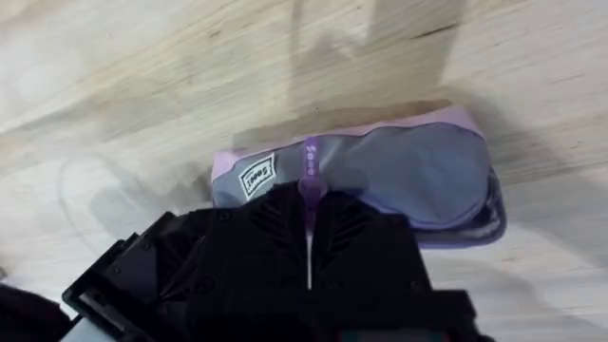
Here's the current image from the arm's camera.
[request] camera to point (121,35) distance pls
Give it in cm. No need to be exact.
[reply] It's roughly 31cm from the lens.
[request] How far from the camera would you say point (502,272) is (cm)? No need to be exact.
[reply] Around 32cm.
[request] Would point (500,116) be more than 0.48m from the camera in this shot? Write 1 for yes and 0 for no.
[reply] 0
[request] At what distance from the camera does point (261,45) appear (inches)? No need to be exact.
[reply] Its depth is about 11in.
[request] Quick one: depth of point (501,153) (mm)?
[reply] Approximately 276mm.
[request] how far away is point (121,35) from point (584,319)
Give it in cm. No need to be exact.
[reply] 50cm
